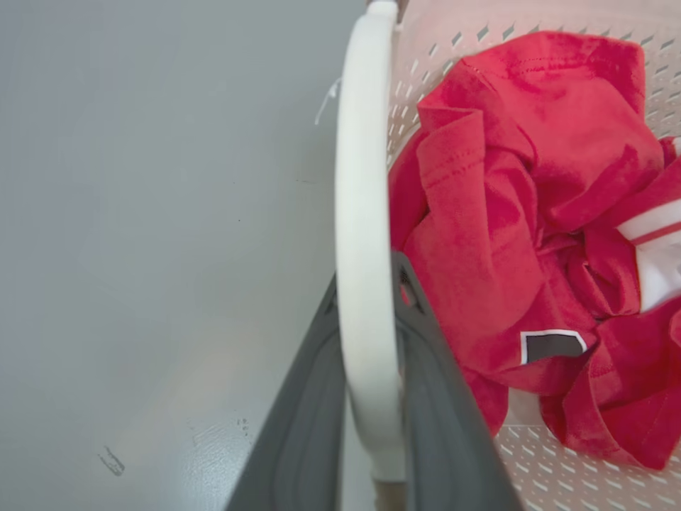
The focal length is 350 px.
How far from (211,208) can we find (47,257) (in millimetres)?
129

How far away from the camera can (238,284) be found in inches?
10.48

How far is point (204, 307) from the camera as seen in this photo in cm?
26.7

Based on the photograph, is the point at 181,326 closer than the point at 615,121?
No

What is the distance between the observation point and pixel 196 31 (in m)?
0.278

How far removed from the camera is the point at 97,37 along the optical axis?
0.928 ft

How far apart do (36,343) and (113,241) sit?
94mm

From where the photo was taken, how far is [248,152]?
0.278m

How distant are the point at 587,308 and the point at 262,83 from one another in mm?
278

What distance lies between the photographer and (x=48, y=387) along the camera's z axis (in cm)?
26.2

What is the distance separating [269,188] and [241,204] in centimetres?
2.7

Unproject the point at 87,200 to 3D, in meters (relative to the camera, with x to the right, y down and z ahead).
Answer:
(-0.195, -0.043, 0.272)

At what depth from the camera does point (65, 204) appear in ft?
0.893

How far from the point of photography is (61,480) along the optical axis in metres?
0.253

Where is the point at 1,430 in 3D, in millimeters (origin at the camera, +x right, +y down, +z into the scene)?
(-244, 126, 250)

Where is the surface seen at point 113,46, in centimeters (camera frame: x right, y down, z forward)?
(-18.7, -17.2, 28.0)

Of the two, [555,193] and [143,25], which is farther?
[143,25]

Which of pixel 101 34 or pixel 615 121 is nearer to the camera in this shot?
pixel 615 121

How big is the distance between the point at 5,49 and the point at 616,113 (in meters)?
0.455

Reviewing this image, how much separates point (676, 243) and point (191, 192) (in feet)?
1.028

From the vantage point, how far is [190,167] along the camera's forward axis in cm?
28.2
